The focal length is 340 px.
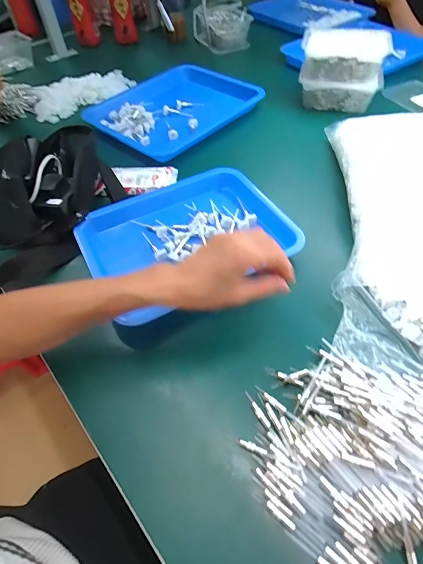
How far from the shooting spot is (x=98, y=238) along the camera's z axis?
53.1 centimetres

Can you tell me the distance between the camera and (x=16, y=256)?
49.3cm

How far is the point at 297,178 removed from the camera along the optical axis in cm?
68.6

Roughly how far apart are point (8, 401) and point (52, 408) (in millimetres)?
142

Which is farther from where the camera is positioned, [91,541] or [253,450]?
[91,541]

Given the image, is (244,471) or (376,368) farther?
(376,368)

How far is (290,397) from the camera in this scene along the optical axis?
36.7 cm

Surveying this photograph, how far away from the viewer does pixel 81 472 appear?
0.50 m

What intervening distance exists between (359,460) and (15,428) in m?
1.10

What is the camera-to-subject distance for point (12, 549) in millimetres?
360

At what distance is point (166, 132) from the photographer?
710 mm

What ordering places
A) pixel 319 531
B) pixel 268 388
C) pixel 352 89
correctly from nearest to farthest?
pixel 319 531 < pixel 268 388 < pixel 352 89

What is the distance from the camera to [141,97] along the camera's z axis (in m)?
0.79

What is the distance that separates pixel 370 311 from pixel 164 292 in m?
0.27

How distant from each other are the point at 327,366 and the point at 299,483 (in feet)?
0.40

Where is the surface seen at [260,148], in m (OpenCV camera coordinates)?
(0.108, -0.295, 0.758)

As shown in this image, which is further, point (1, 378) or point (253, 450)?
point (1, 378)

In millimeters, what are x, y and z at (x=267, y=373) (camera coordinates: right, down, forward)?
(63, 102, 386)

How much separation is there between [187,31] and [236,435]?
1.18 metres

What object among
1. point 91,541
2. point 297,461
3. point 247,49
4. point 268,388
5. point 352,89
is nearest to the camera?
point 297,461

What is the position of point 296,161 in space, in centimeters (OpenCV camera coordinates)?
(17.8, -25.2, 71.8)

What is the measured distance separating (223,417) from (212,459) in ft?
0.13

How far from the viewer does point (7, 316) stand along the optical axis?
32.2cm
